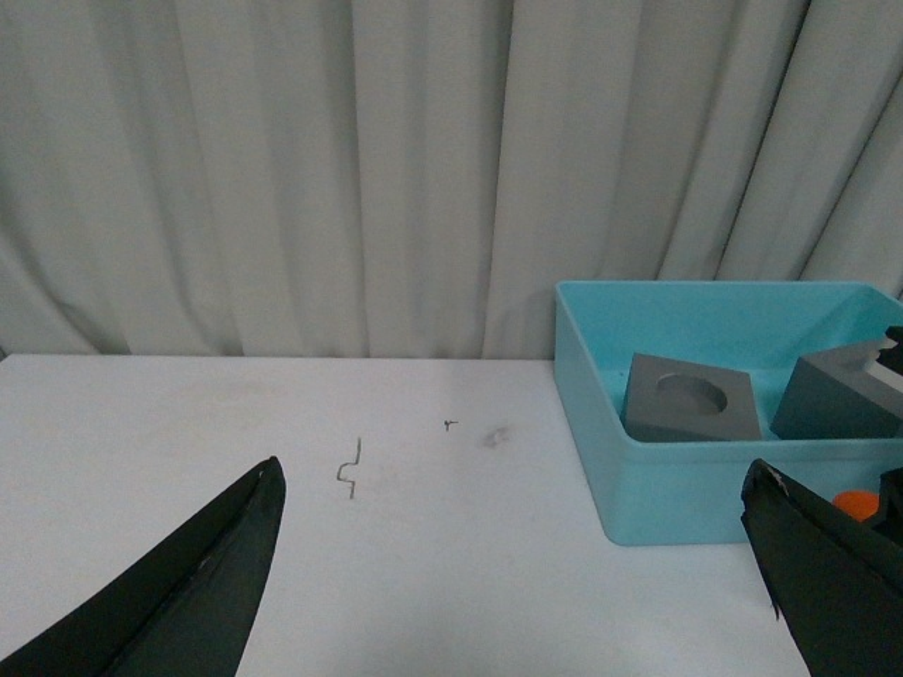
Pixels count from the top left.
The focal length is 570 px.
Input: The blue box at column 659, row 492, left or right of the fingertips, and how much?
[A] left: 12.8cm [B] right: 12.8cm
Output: [B] right: 12.8cm
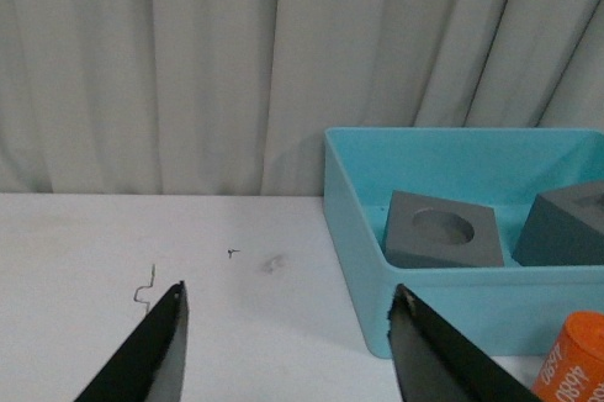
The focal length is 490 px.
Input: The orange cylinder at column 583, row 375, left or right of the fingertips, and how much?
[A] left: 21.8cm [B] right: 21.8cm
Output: [B] right: 21.8cm
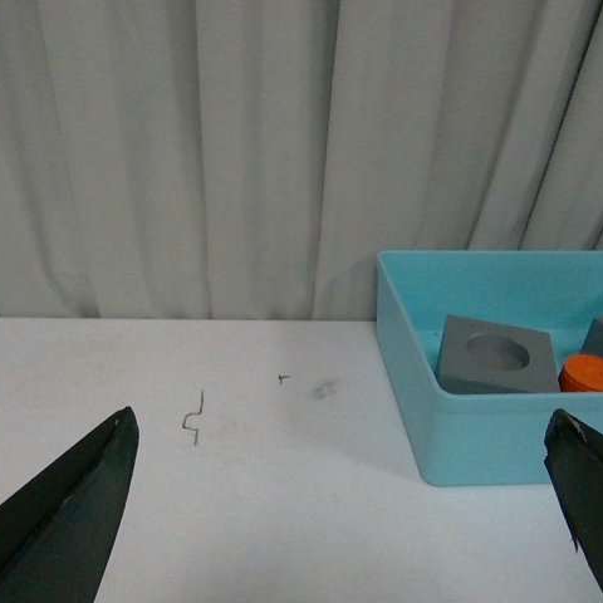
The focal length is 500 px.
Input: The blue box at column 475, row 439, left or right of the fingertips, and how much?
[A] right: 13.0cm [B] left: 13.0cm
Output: [A] right: 13.0cm
